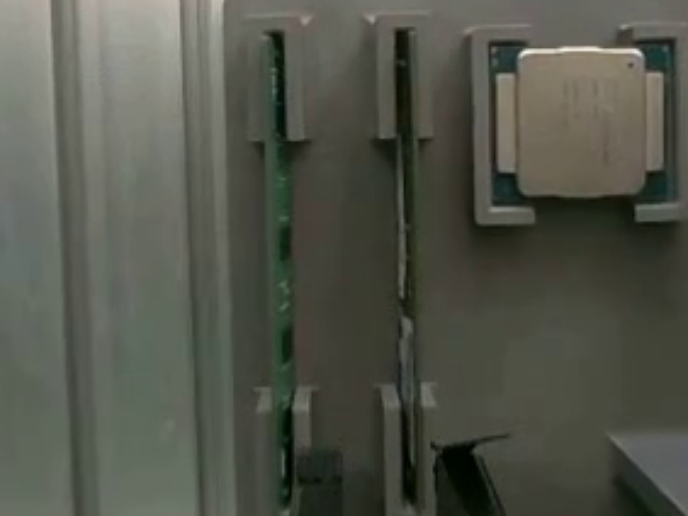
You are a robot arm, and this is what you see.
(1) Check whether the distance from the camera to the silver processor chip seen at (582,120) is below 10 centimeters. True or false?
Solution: false
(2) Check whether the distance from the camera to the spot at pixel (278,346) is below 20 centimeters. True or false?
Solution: false
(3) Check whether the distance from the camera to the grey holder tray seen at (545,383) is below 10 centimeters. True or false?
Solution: false
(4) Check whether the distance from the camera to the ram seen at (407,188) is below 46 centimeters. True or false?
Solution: true
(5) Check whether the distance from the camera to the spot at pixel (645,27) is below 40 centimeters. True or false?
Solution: true
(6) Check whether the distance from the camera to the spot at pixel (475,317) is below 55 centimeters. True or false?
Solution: true
